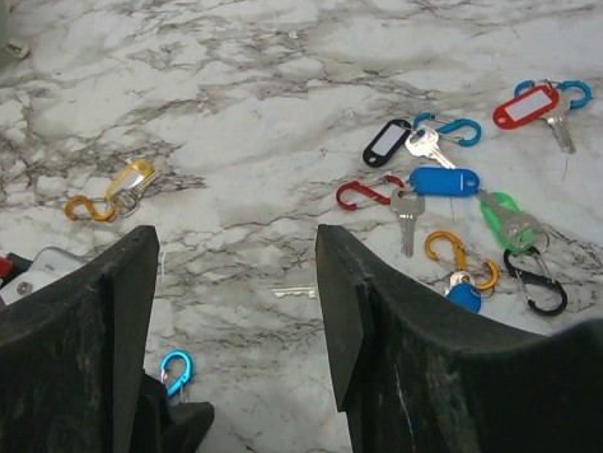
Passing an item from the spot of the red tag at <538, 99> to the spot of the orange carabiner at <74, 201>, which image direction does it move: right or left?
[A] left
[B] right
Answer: A
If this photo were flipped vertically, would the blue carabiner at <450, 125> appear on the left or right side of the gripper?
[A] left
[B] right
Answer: B
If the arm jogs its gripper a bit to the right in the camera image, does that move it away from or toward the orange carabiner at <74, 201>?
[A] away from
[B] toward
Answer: A
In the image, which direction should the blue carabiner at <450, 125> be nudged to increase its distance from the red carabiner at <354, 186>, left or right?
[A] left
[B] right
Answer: B
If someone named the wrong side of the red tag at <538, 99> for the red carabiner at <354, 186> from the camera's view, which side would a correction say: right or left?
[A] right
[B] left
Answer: B
